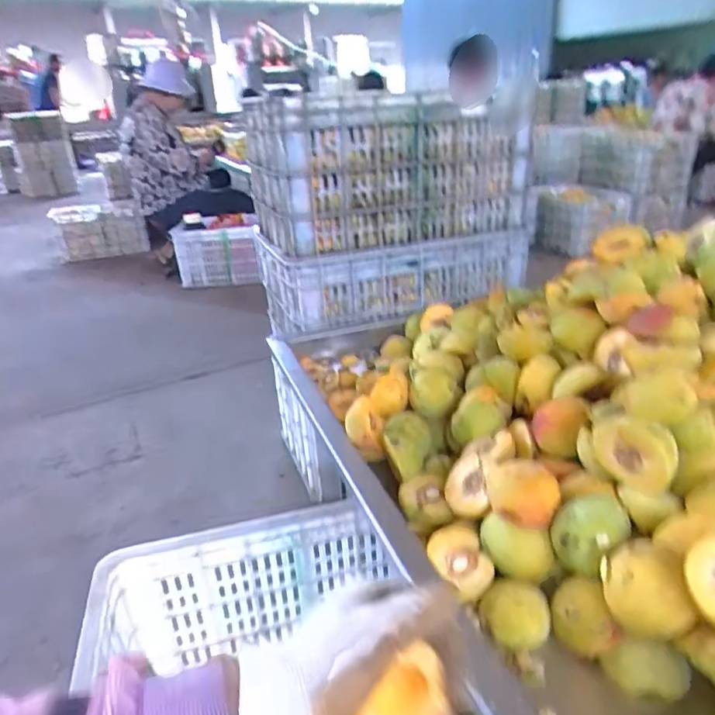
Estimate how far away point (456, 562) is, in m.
0.469
